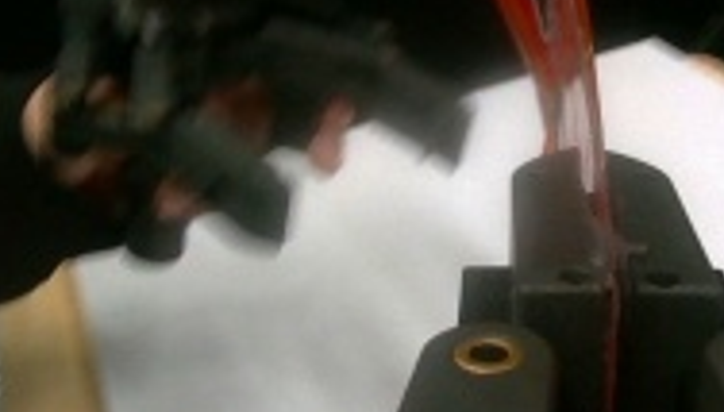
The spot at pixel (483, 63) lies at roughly 1423 millimetres from the camera.
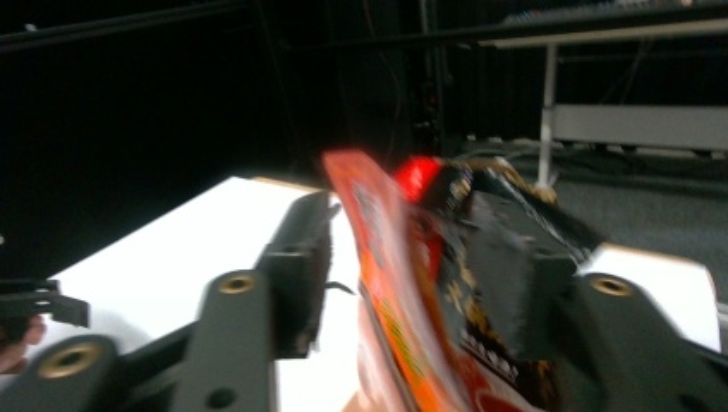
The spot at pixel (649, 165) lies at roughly 1784 millimetres from the camera.
